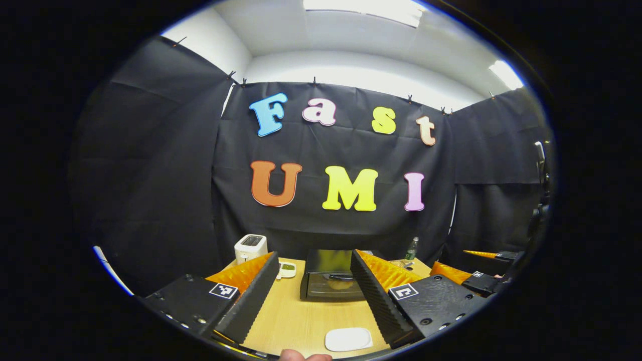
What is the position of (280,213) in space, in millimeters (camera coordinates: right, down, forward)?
(-225, 193, 894)

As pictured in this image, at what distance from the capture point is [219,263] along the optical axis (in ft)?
2.463

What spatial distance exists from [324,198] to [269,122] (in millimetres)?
642

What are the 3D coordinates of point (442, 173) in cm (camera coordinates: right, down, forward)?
(87.6, -9.1, 89.8)

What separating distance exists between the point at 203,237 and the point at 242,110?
941mm

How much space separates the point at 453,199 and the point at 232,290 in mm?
1312

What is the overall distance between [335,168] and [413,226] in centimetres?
67.3

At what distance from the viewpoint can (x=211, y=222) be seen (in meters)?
0.752

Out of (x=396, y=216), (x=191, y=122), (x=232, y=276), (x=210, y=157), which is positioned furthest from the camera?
(x=396, y=216)

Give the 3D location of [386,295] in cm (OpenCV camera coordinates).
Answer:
(3.8, 7.0, 6.3)

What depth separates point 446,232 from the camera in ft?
2.802

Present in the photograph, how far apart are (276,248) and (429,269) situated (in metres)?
0.889

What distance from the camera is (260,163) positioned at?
898 mm

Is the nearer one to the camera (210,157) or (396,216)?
(210,157)

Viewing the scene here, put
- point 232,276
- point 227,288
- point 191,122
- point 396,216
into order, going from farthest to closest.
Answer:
point 396,216
point 191,122
point 232,276
point 227,288

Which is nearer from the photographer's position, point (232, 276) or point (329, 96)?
point (232, 276)

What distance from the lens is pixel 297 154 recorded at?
92.3 cm

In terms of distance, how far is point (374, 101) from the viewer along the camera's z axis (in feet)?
3.174

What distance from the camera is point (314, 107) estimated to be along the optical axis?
941mm

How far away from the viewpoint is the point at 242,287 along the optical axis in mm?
72

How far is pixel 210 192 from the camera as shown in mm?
767

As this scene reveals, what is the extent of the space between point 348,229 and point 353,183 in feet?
1.023

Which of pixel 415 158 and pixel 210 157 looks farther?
pixel 415 158
